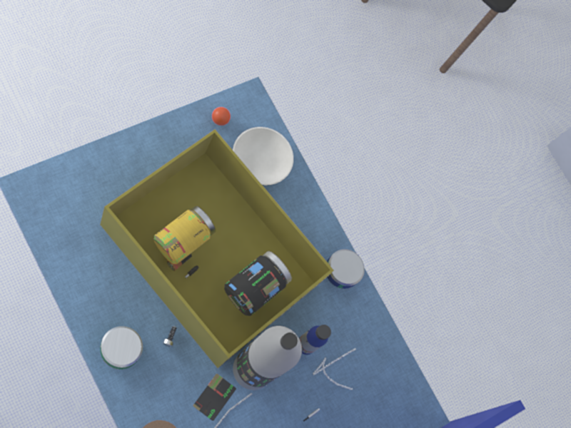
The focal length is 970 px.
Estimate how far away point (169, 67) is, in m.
3.223
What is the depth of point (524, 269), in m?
3.316
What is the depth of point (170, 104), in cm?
318.1
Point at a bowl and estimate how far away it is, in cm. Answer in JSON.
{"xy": [265, 154], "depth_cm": 224.4}
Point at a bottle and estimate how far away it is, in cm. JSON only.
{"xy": [267, 358], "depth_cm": 183.8}
